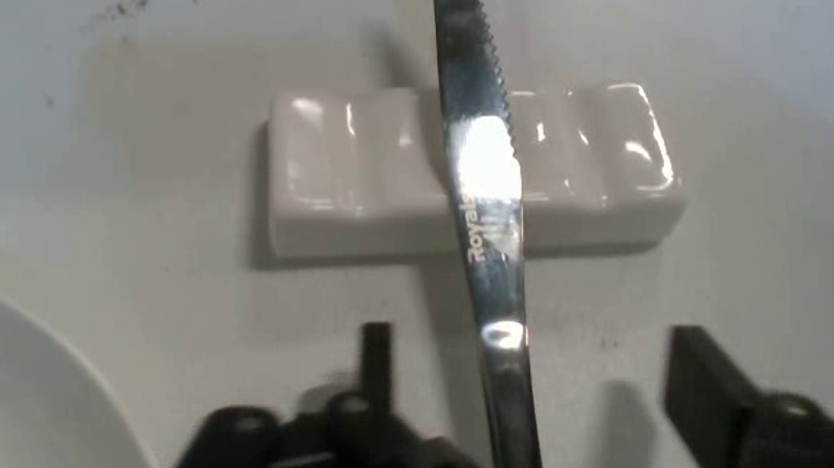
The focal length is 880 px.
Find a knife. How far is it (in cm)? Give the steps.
Position in the image: (483, 167)
Edge pixels: (452, 208), (520, 201)
Size in the image = √((520 − 452)² + (208 − 201)²) = 68 px
Real size ≈ 1.6 cm
Depth = focal length × real size / size in the image = 880 × 1.6 / 68 = 20.7 cm
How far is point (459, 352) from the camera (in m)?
0.216
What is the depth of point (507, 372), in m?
0.201
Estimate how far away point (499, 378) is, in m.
0.200
